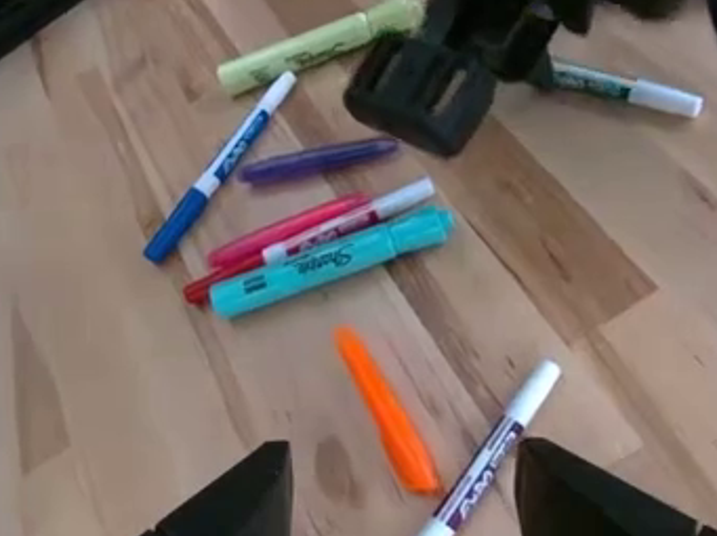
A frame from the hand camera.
The TCP, moving up or down in the tool frame to center on the magenta marker @ (x=451, y=520), needs to go 97 millimetres down.
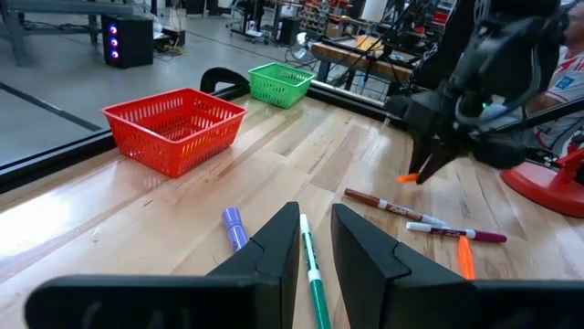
The TCP, moving up or down in the tool frame to center on the green marker @ (x=313, y=273), needs to go 123 millimetres down.
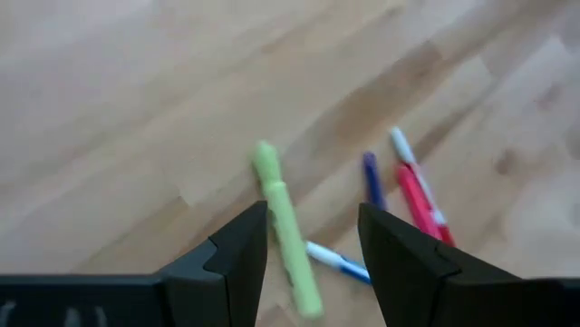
The TCP, moving up or down in the tool frame to center on the green marker @ (x=285, y=228), needs to go 52 millimetres down.
